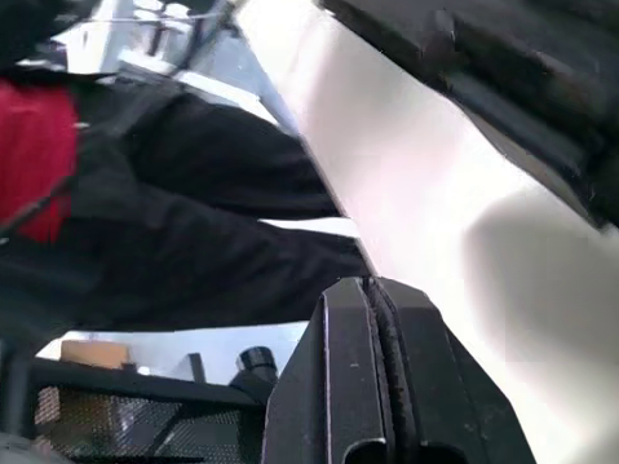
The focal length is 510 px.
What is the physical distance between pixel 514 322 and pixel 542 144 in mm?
55

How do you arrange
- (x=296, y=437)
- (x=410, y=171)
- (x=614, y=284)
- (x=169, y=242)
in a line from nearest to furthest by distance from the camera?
(x=296, y=437)
(x=614, y=284)
(x=410, y=171)
(x=169, y=242)

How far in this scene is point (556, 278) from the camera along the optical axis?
0.11 meters

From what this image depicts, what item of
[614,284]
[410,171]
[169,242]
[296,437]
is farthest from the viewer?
[169,242]

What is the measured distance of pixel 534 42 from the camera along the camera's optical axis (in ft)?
0.24

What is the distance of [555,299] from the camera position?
107 millimetres

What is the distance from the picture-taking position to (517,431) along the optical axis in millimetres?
62

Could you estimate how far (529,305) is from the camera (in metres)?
0.11

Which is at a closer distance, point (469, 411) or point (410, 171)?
point (469, 411)

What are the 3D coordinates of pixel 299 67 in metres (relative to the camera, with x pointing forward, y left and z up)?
(0.210, 0.004, 0.067)

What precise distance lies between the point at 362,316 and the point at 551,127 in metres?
0.04

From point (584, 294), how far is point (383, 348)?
5.3cm

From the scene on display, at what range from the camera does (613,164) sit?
0.07 metres

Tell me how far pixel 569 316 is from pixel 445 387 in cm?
5.2

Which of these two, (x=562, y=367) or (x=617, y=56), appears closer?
(x=617, y=56)

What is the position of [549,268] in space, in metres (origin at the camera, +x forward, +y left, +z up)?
(0.108, -0.051, -0.008)

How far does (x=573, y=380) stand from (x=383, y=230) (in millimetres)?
69

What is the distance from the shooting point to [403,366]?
0.219 ft

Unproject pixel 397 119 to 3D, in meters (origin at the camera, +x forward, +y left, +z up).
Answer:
(0.156, -0.026, 0.034)

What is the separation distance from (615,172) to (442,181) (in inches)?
2.85

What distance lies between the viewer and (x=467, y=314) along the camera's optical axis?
125mm

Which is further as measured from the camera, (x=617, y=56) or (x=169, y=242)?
(x=169, y=242)

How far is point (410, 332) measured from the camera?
0.07 m
